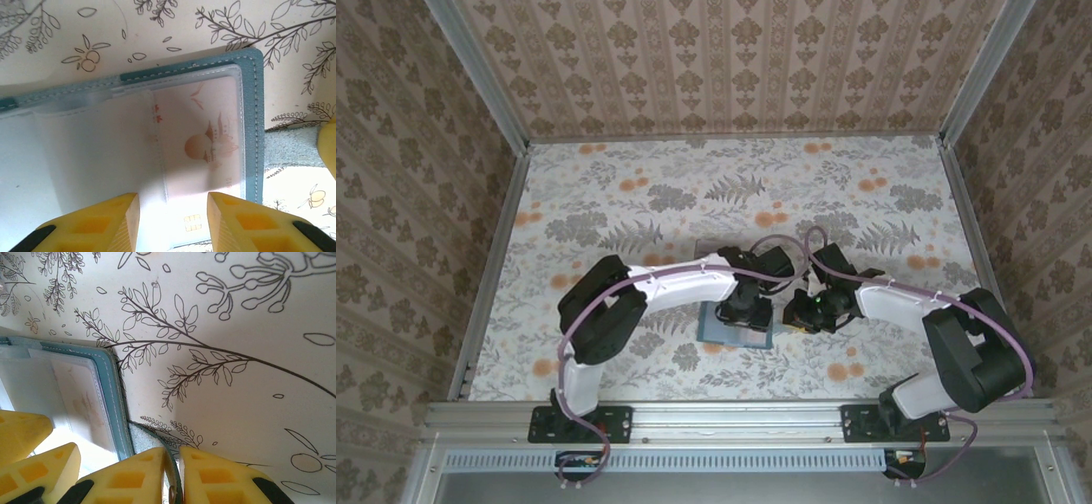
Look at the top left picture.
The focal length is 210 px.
Q1. How far are the fingers' ends from the pale pink credit card seen at 210,142? Tell me briefly.
A1. Estimated at 3.2 cm.

Q2. How far are the fingers' ends from the teal wallet seen at 255,131? Tell me briefly.
A2. Estimated at 5.0 cm.

